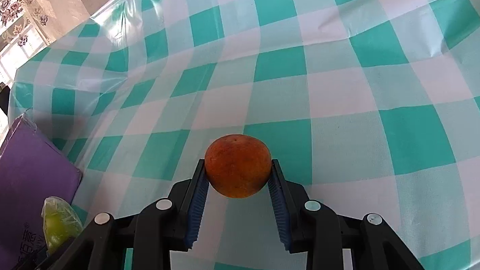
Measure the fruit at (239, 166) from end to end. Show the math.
True size ≈ 3.5 cm
Opposite edges: (205, 166), (271, 166)
Apparent size = 271 - 205 = 66 px
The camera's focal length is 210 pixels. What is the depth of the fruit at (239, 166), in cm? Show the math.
Distance = focal length × true size / apparent size = 210 × 3.5 / 66 = 11.1 cm
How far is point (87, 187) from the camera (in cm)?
20.4
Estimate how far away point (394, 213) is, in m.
0.087
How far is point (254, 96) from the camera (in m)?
0.202
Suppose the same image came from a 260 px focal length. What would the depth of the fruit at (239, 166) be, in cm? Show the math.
Distance = focal length × true size / apparent size = 260 × 3.5 / 66 = 13.8 cm
